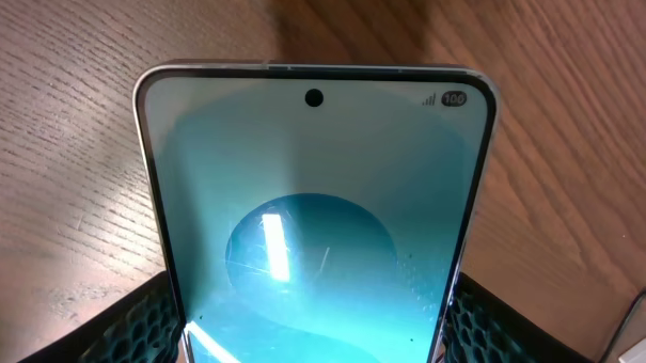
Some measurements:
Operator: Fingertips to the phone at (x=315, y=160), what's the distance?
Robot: I'd put it at 4.3 centimeters.
